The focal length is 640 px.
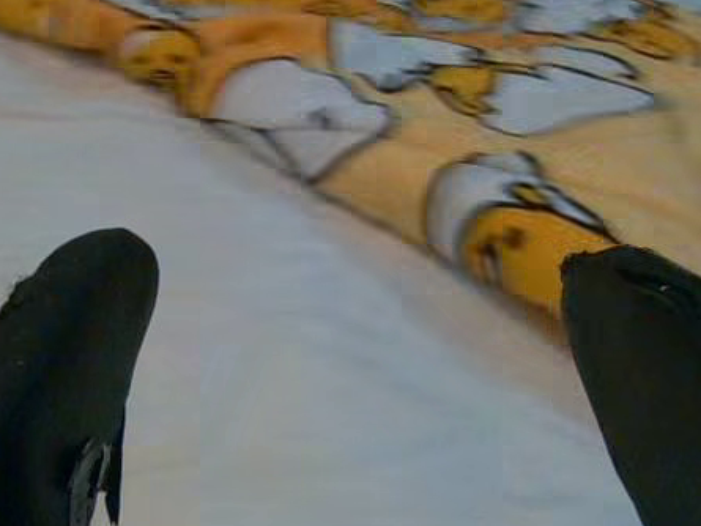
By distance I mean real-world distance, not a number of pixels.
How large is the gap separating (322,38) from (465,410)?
30.9 centimetres

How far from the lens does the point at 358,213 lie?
41.4 centimetres

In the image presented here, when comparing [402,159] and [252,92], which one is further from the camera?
[252,92]

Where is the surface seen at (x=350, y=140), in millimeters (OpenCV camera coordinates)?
(0, -75, 399)

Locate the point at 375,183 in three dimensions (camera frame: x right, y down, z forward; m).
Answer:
(0.014, -0.047, 0.385)

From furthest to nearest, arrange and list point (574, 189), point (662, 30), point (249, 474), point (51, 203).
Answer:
point (662, 30) → point (51, 203) → point (574, 189) → point (249, 474)

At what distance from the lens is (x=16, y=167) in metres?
0.439

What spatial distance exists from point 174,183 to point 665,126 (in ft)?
1.066

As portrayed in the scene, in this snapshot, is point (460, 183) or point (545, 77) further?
point (545, 77)

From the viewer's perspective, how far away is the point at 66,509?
7.0 cm

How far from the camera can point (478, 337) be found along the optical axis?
342 millimetres

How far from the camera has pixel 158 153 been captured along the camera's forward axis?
46.1 centimetres

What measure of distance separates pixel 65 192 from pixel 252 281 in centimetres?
15.8

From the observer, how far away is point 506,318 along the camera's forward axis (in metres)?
0.352

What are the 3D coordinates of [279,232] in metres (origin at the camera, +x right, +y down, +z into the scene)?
(-0.044, -0.019, 0.397)

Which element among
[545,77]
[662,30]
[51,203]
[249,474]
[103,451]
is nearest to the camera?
[103,451]

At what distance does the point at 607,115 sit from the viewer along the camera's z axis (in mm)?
433

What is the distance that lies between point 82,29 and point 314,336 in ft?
1.281

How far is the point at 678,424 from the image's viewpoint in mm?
77

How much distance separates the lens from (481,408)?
30.9cm

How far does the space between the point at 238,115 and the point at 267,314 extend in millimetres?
170

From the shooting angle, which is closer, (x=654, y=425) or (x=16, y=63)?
(x=654, y=425)

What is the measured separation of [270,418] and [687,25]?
62.0 centimetres
